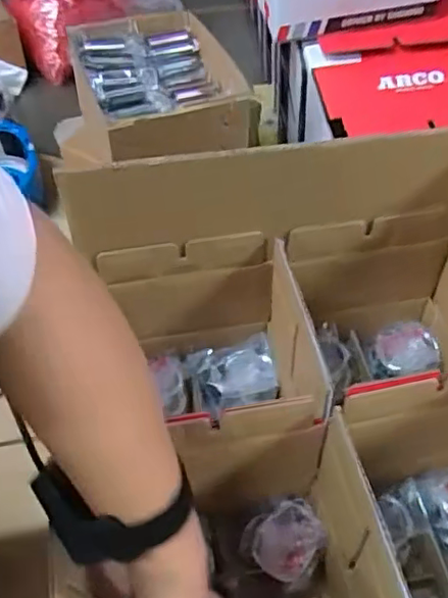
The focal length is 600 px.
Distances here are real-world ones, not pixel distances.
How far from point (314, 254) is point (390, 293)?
0.383 ft

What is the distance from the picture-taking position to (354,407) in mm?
459

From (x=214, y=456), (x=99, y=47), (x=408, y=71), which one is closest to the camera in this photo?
(x=214, y=456)

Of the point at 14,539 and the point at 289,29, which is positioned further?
the point at 289,29

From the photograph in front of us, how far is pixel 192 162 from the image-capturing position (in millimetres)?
487

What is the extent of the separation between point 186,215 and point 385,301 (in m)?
0.253

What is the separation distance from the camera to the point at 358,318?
669 mm

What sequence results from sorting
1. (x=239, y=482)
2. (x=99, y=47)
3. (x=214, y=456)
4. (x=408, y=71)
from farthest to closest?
(x=99, y=47)
(x=408, y=71)
(x=239, y=482)
(x=214, y=456)

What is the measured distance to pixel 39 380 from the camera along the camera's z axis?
27.1cm

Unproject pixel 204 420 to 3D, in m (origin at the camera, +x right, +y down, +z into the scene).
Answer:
(-0.014, 0.088, 0.434)

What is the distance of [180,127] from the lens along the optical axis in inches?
23.18

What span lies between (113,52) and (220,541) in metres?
0.521

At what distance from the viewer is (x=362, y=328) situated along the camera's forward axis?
26.75 inches

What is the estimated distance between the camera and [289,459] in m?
0.506

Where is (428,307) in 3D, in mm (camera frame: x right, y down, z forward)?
(222, 10, 659)

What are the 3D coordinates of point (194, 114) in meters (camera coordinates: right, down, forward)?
(-0.028, -0.172, 0.577)

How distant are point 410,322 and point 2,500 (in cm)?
44.7

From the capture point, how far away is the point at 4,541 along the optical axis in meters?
0.479

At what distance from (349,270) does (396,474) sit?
19.8 cm

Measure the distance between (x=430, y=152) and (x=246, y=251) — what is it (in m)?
0.177

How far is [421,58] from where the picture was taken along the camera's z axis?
61.5 centimetres

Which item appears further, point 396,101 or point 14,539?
point 396,101

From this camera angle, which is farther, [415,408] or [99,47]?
[99,47]
